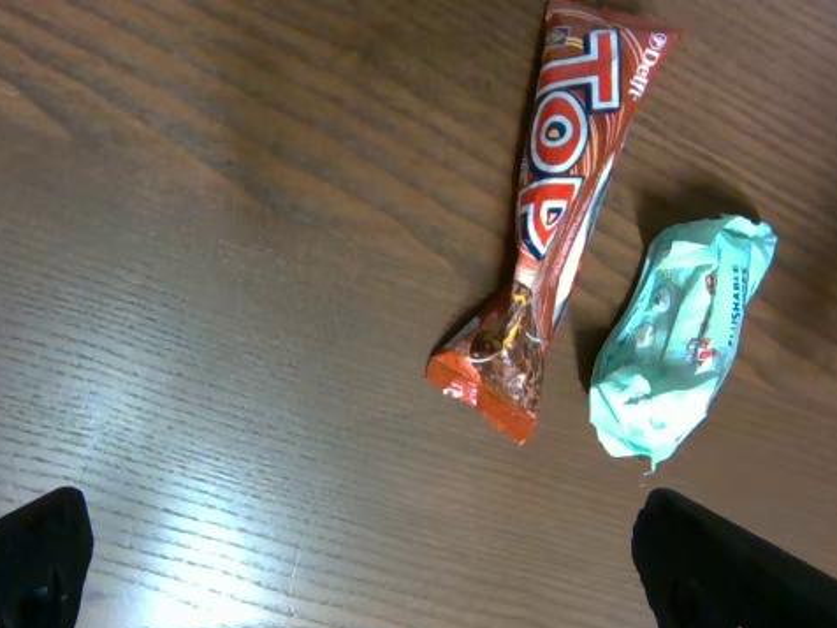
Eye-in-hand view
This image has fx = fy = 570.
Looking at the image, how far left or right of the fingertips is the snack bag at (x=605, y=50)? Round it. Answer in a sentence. It comes to 0.09 m to the right.
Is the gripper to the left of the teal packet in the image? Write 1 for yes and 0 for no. 1
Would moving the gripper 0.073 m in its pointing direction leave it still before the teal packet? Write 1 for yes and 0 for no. 1
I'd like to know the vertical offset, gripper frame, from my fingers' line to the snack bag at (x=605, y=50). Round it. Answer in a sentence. The snack bag at (x=605, y=50) is 0.07 m up.
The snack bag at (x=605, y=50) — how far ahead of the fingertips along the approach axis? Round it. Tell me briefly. About 0.17 m.
